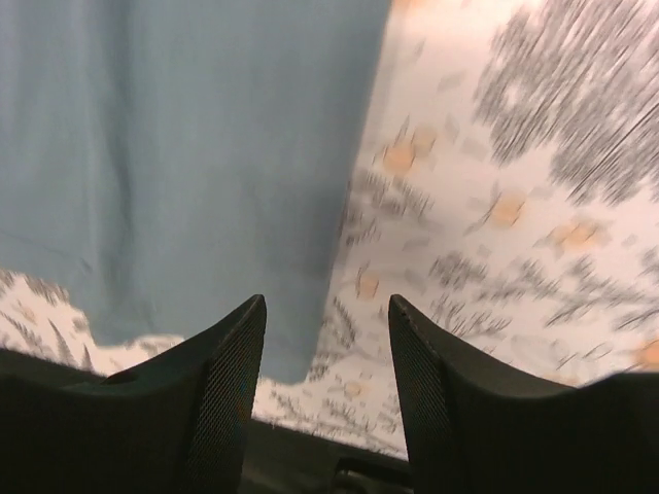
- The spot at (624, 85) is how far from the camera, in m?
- Roughly 0.133 metres.
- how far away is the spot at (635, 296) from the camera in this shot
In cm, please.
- About 16.1 centimetres.
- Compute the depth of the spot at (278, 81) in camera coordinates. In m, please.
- Depth: 0.160 metres.
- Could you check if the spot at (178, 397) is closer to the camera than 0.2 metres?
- yes
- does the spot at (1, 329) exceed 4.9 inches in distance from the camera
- yes
